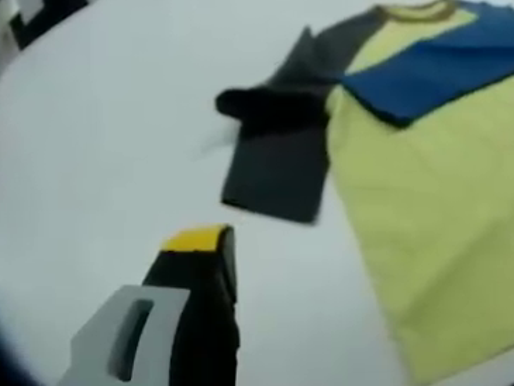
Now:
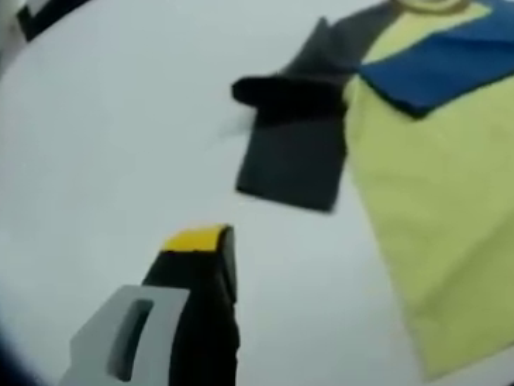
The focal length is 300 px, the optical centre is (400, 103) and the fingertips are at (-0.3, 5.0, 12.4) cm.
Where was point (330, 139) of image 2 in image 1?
[313, 150]
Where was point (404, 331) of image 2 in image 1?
[390, 340]
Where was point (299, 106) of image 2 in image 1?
[282, 117]
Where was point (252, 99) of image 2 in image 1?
[237, 111]
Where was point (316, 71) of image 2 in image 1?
[299, 81]
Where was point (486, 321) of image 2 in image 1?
[473, 330]
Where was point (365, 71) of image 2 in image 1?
[348, 81]
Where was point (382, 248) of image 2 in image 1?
[365, 259]
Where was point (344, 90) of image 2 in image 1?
[326, 101]
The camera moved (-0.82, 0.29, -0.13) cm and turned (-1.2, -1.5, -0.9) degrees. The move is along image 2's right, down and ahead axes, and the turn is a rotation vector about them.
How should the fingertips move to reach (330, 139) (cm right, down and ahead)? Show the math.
In image 1: (313, 150)
Lens distortion: small
Corrected for the turn = (313, 150) rotated by (1.2, 1.5, 0.9) degrees = (321, 142)
Disparity in x = 321 - 330 = -9 px, too small to triangulate
Depth ~ 25.2 cm
Right of the camera = (x - centre x) * depth / focal length = (330 - 400) * 25.2 / 300 = -5.9 cm
Down from the camera = (y - centre y) * depth / focal length = (139 - 103) * 25.2 / 300 = 3.0 cm
From the fingertips = (right, down, depth) - fingertips = (-5.9, 3.0, 25.2) - (-0.3, 5.0, 12.4) = (-5.6, -2.0, 12.8) cm
Is that point where the fingertips would close? no
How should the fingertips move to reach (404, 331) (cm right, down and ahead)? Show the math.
In image 1: (390, 340)
Lens distortion: too large to triangulate
Depth ~ 14.6 cm
Right of the camera ~ 0.2 cm
Down from the camera ~ 14.1 cm
From the fingertips = (right, down, depth) - fingertips = (0.2, 14.1, 14.6) - (-0.3, 5.0, 12.4) = (0.5, 9.1, 2.2) cm
Is that point where the fingertips would close? no
